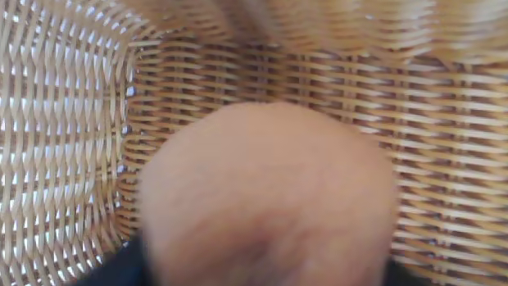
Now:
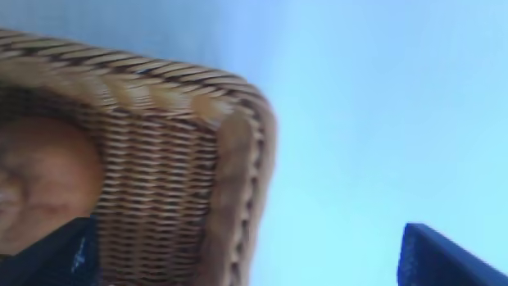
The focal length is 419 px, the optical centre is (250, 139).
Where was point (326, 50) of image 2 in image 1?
out of view
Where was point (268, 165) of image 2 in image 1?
out of view
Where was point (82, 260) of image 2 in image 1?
on the gripper
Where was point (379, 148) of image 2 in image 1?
out of view
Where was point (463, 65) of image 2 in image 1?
out of view
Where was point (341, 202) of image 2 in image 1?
out of view
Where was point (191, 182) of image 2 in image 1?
out of view
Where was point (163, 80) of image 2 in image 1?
out of view
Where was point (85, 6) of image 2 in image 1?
out of view
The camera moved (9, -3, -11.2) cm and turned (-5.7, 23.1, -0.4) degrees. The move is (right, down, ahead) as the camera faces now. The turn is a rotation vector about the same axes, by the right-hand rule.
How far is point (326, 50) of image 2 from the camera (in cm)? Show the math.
Match in image 1: out of view, so can't triangulate
Depth ≈ 30.1 cm
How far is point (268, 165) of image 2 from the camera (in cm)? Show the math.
Match in image 1: out of view, so can't triangulate
Depth ≈ 22.4 cm
